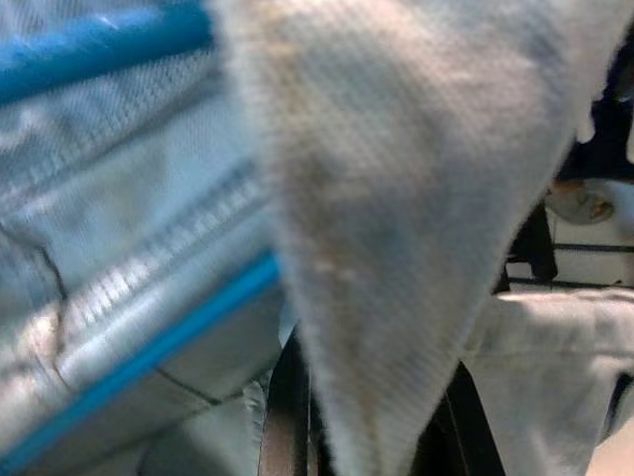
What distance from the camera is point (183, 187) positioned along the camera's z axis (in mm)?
93

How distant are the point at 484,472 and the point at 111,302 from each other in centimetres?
7.9

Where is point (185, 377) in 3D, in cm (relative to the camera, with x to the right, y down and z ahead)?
(-3.6, 3.9, 12.1)

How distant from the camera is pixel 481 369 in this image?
0.363 feet

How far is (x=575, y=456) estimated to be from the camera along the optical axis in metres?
0.129

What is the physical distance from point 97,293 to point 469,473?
0.273 feet

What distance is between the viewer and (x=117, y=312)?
0.309ft

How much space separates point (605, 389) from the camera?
0.124 meters

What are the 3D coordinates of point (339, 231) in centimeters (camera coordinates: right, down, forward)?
(0.3, -0.1, 6.2)

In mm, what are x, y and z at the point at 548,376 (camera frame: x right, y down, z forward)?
(64, 38, 120)

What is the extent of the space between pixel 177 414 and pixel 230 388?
0.89 inches

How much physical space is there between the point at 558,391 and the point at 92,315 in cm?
12.4

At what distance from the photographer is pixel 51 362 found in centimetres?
10.2

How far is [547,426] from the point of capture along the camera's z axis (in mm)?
125

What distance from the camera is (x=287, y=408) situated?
2.68 inches

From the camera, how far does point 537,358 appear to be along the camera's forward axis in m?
0.116

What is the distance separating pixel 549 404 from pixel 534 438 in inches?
0.43

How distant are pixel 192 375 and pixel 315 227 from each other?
79 mm
